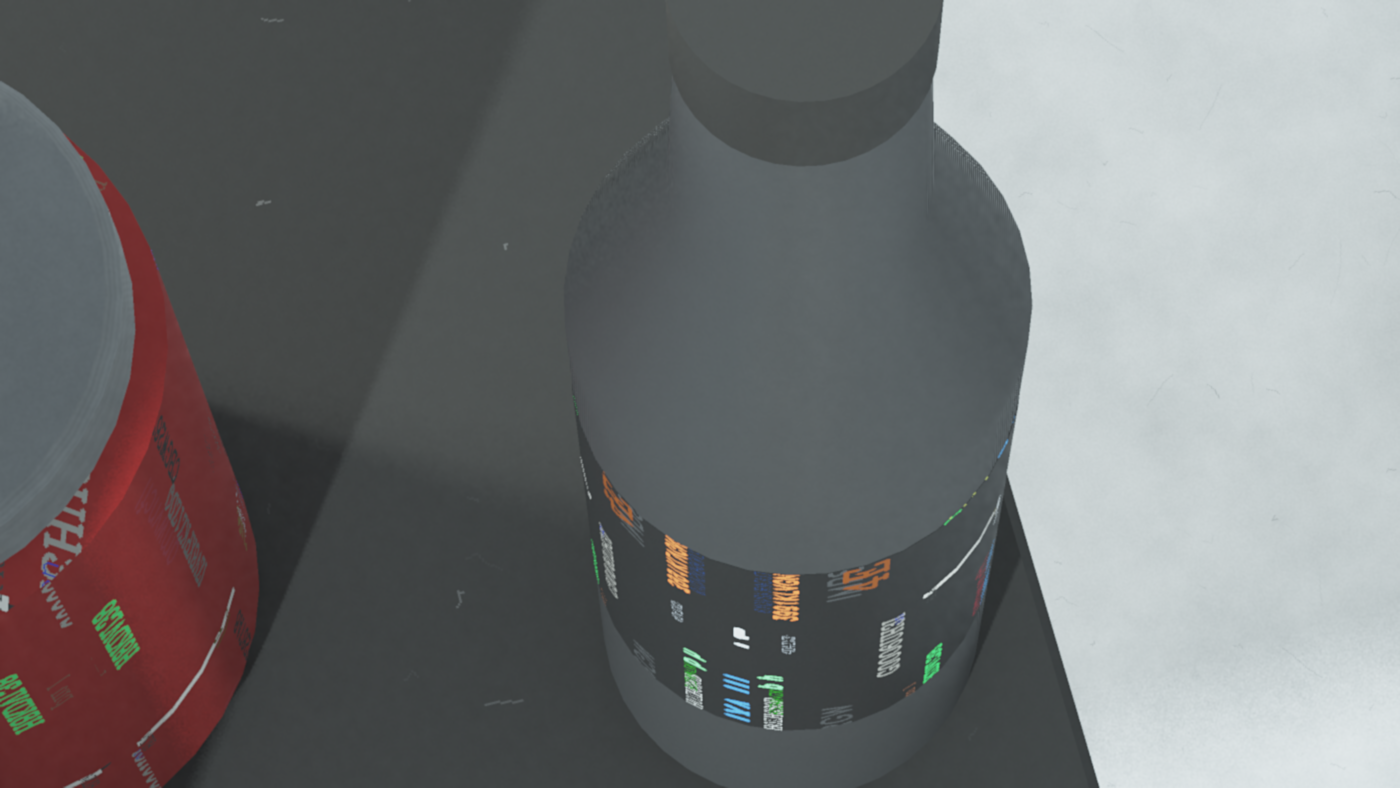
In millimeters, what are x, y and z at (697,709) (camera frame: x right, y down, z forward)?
(0, 47, 605)

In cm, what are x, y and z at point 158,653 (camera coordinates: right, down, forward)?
(-7.9, 3.8, 59.1)

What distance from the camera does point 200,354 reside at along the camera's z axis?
667mm

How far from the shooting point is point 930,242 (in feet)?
1.587

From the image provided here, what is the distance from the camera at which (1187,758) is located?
4.859ft

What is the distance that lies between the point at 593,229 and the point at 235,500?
0.423ft

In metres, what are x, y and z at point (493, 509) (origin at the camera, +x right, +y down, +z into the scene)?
(-0.033, 0.019, 0.657)

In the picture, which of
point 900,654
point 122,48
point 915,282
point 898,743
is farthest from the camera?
point 122,48

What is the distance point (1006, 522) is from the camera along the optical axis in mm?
655

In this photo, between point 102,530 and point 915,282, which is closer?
point 915,282

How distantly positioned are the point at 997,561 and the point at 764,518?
14.7cm

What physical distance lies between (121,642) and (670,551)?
8.7 cm

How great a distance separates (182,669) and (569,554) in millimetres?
75

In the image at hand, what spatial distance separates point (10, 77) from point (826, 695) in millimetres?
193

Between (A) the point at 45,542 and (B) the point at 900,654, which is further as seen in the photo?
(B) the point at 900,654

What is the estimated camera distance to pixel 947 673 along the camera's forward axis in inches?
24.16

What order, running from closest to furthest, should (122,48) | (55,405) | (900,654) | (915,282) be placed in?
(915,282), (55,405), (900,654), (122,48)

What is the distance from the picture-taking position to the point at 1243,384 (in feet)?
5.023

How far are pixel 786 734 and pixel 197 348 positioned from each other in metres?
0.128

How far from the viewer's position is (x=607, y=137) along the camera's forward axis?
0.679 metres

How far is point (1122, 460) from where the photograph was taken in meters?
1.521

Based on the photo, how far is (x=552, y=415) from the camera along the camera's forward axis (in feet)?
2.172

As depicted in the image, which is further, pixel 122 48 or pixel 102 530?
pixel 122 48
